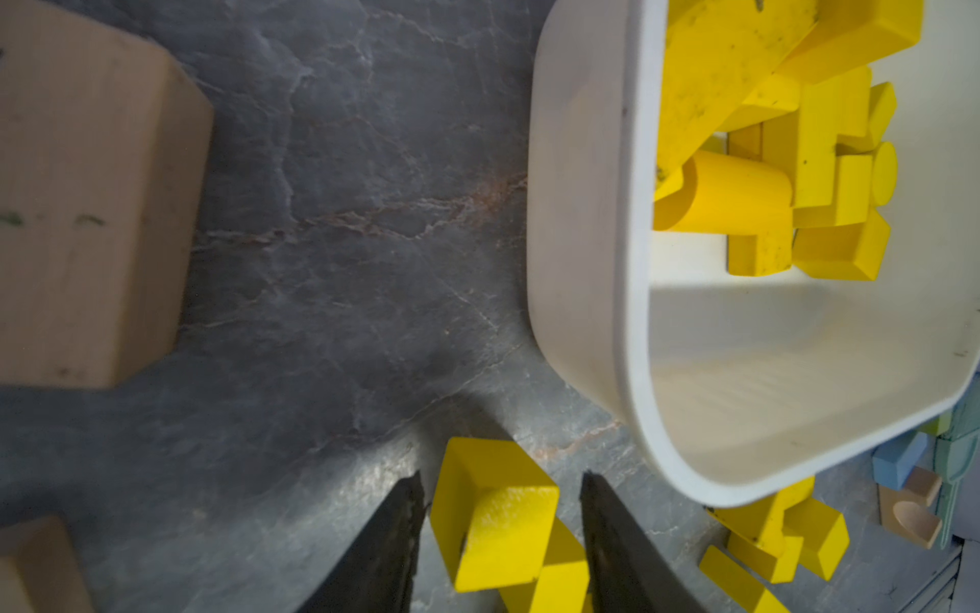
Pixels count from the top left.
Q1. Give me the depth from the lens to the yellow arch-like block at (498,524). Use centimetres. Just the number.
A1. 10.2

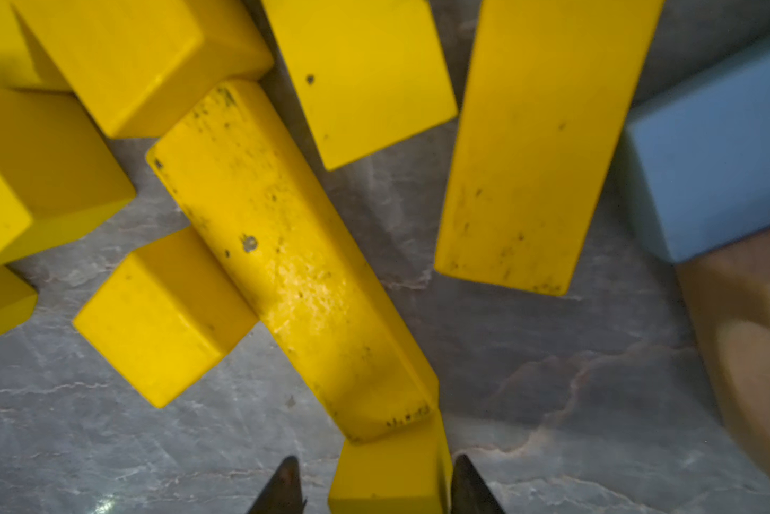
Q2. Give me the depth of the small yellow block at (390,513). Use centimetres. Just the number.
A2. 8.7

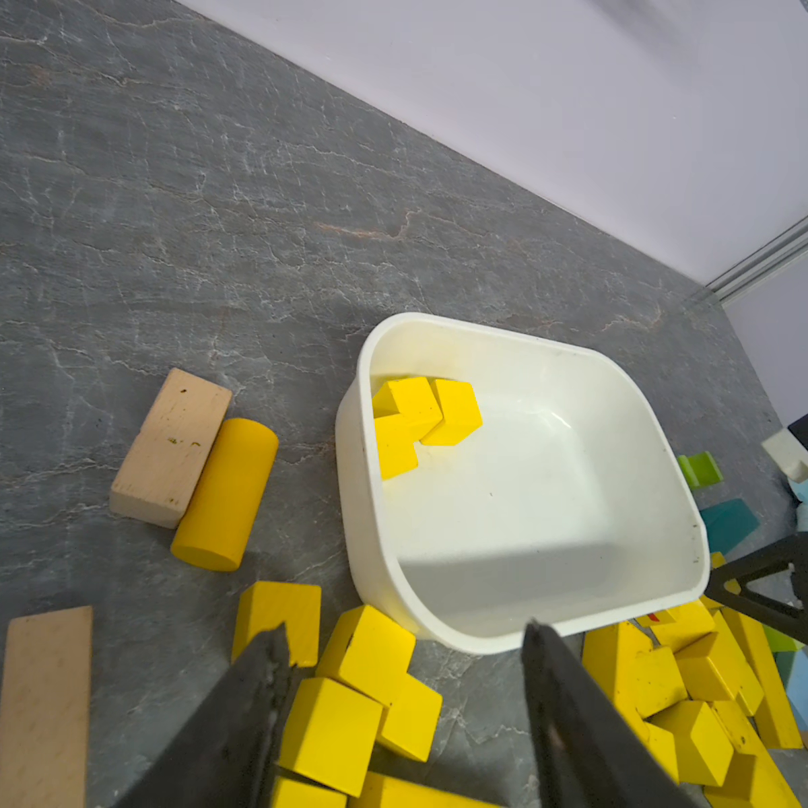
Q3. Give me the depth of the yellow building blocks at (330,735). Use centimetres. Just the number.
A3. 17.8

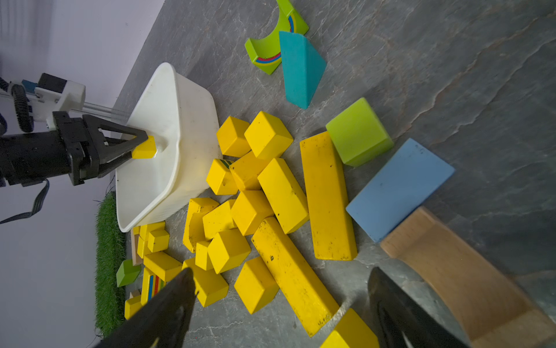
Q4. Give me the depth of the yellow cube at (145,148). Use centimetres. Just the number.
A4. 31.3

